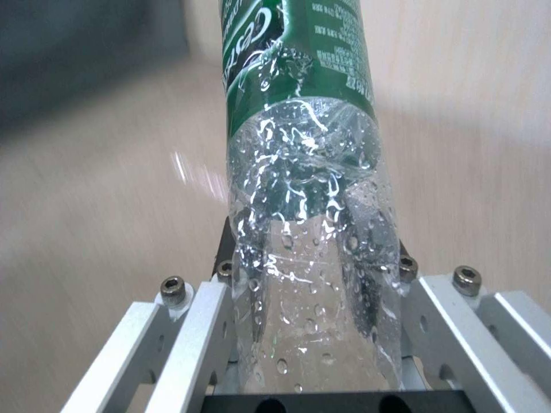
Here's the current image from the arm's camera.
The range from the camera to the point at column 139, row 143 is 59.5 cm.
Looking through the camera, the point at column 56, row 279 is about 36.6 cm away.
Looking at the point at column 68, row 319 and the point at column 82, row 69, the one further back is the point at column 82, row 69.
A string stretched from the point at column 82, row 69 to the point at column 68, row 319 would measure 51.2 cm.
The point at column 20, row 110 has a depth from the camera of 57.1 cm.
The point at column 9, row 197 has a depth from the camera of 47.6 cm.
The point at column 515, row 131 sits 54.6 cm from the camera.
